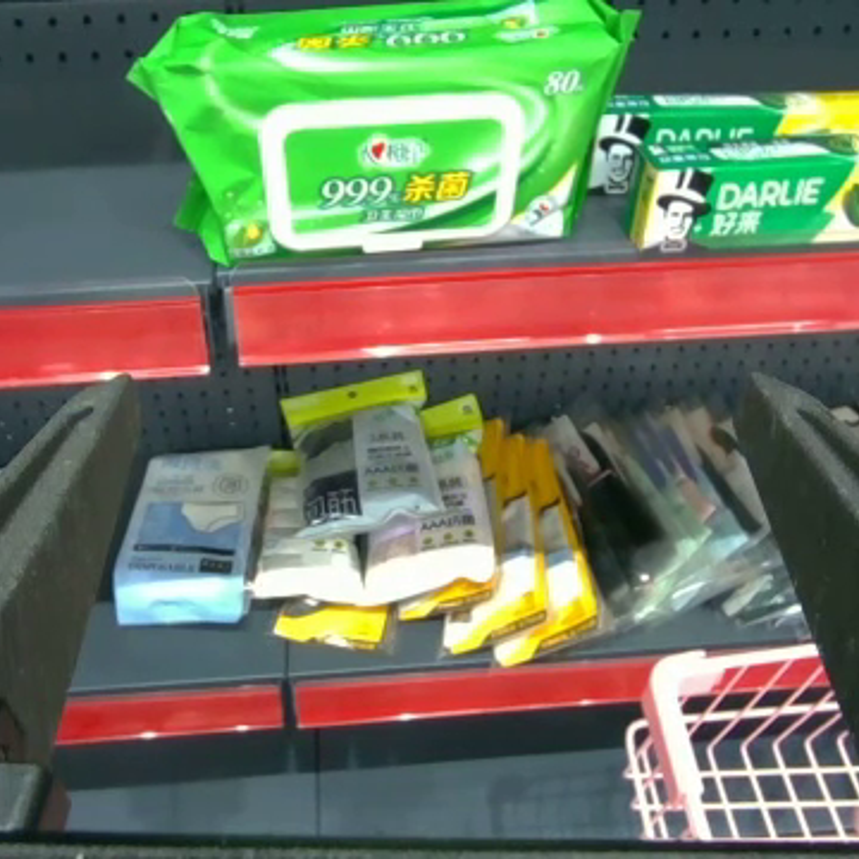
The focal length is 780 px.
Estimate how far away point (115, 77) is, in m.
0.57
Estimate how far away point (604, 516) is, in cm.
71.0
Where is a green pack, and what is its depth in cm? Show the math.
Location: (385, 122)
Edges: (178, 141), (598, 118)
Span in pixels = sqrt((598 - 178)^2 + (141 - 118)^2) = 421 px
Actual span: about 18.2 cm
Depth = focal length * actual span / span in pixels = 780 * 18.2 / 421 = 33.7 cm
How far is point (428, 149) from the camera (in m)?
0.34
